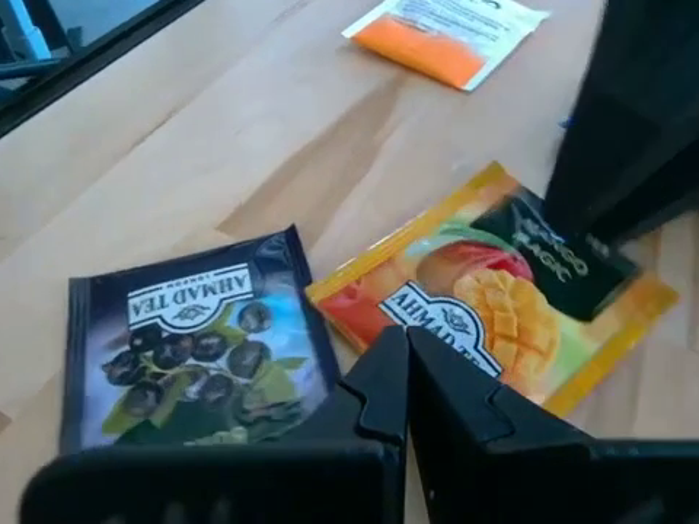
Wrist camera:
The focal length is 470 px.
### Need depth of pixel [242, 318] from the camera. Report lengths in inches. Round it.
5 in

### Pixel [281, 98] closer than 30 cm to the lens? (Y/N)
Y

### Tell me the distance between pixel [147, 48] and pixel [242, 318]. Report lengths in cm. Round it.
16 cm

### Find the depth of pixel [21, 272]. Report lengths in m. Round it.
0.14 m

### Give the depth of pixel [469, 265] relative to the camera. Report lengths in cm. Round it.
13 cm

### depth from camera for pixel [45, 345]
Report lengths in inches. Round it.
5 in

